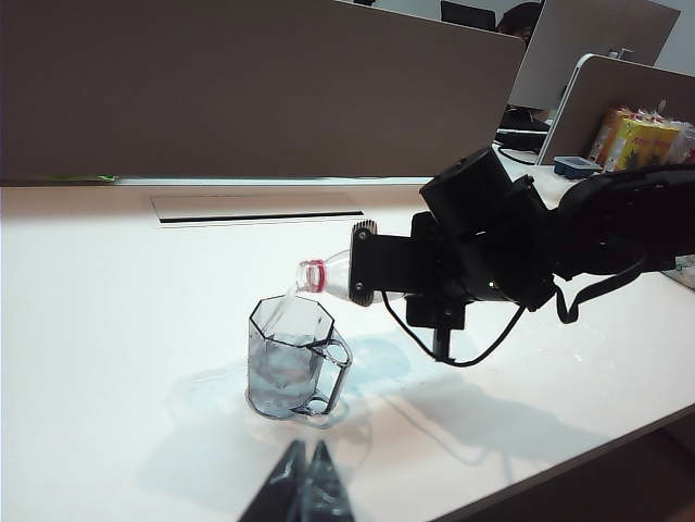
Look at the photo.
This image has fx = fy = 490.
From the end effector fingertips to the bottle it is 15 inches.
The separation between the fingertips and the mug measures 17 inches.
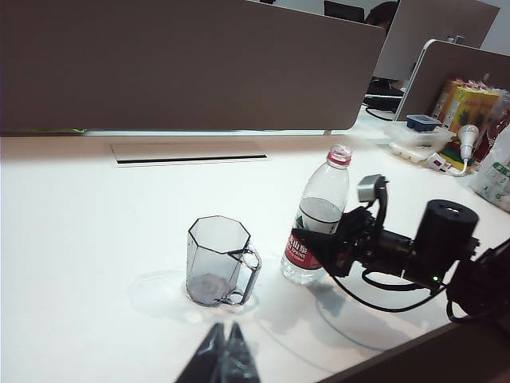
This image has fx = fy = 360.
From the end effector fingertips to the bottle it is 16 inches.
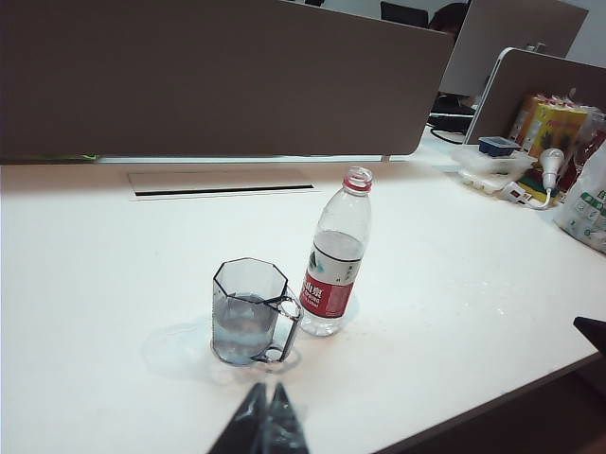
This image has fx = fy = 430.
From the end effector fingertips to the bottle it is 16 inches.
